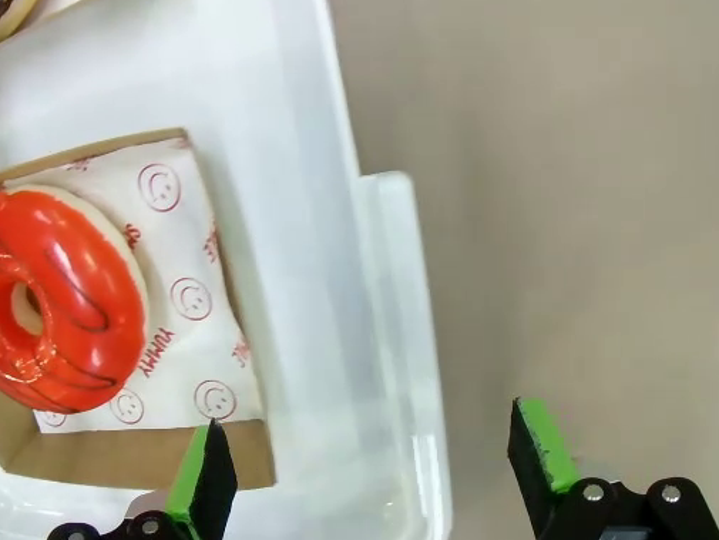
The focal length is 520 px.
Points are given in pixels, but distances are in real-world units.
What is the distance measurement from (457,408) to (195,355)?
0.358 feet

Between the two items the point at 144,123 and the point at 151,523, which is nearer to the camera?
the point at 151,523

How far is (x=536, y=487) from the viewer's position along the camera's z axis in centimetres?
11.1

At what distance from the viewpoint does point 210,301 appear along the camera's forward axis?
7.45 inches

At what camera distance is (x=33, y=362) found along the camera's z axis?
16.3 centimetres

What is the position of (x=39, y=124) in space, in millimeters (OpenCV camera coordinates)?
(-126, -58, 171)

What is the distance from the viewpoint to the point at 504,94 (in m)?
0.169

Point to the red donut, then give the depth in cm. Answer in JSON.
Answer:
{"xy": [44, 298], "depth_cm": 15.4}

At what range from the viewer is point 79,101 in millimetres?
168

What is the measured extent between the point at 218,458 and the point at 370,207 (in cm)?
8.6

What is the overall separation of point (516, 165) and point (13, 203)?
17.8cm

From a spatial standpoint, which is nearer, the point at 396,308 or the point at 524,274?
the point at 396,308

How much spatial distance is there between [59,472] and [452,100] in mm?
223

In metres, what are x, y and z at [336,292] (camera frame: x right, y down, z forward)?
(-0.008, 0.008, 0.186)

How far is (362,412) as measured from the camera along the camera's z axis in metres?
0.201

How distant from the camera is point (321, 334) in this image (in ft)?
0.628

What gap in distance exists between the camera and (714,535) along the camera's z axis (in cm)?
7.3

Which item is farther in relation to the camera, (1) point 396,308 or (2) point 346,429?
(2) point 346,429
